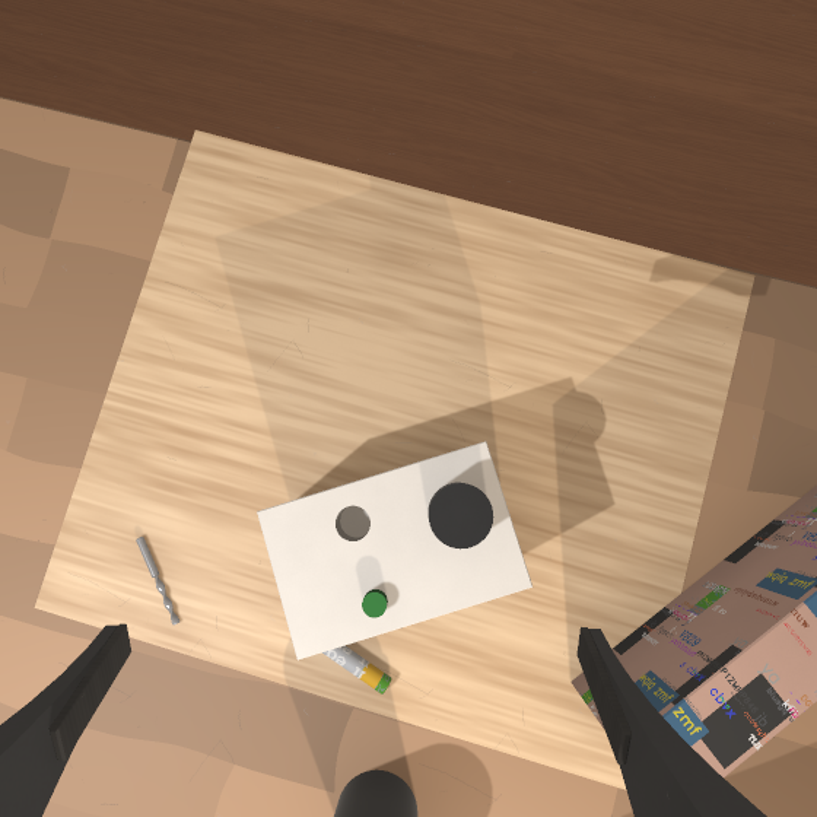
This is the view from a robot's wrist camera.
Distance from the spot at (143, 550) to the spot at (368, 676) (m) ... 0.154 metres
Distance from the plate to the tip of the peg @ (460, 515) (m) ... 0.020 metres
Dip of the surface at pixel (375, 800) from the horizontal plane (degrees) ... 88 degrees
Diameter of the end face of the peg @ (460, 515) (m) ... 0.029 metres
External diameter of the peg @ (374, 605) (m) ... 0.012 metres
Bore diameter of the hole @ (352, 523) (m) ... 0.017 metres
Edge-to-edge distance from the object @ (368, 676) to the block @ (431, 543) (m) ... 0.009 metres
